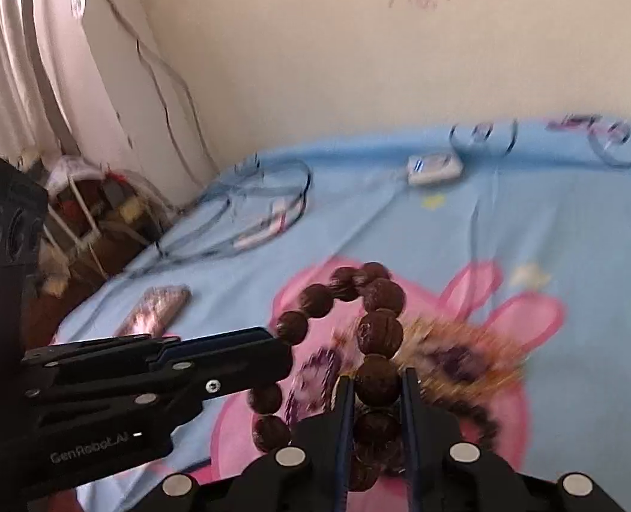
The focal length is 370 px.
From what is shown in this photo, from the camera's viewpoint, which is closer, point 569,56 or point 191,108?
point 569,56

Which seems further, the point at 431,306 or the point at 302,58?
the point at 302,58

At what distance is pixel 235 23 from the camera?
0.533 metres

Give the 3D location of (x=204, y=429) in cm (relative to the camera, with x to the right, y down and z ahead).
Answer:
(-7.7, 11.1, 21.7)

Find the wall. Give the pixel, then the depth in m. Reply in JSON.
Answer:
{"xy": [374, 36], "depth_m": 0.420}

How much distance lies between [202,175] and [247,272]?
19.85 inches

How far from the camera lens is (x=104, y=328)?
40.4 cm

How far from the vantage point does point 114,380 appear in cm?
10.6

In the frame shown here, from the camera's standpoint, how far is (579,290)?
0.188 meters

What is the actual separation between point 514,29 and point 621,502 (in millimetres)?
431

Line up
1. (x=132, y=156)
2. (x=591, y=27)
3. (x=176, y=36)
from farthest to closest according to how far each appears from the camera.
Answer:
(x=132, y=156)
(x=176, y=36)
(x=591, y=27)

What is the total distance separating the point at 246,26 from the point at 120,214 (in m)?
0.459

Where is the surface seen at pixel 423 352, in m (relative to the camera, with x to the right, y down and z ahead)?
(0.059, 0.053, 0.193)

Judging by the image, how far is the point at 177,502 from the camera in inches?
2.37

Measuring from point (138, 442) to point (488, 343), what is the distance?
0.178 metres

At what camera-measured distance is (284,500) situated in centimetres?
6.5

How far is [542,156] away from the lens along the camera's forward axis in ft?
1.090

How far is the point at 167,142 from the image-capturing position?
0.737 meters
